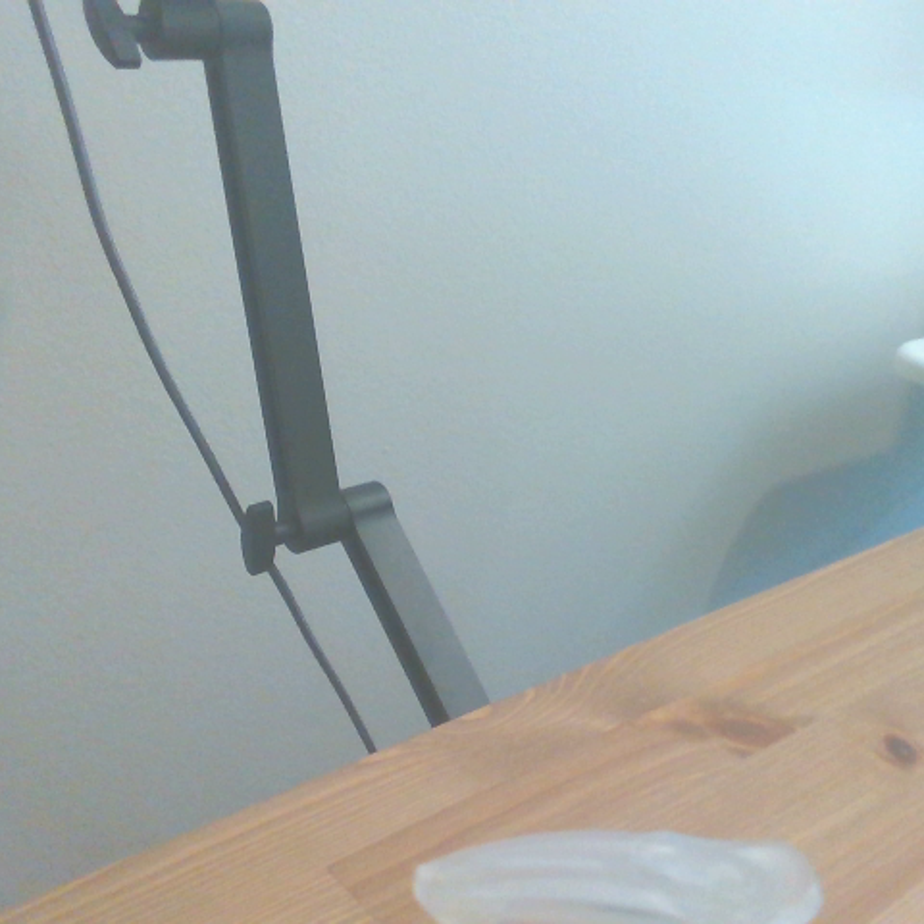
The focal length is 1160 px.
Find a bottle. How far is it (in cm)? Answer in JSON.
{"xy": [616, 882], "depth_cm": 39.3}
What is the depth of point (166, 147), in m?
0.621
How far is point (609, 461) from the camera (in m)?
0.933
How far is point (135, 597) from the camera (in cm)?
70.8
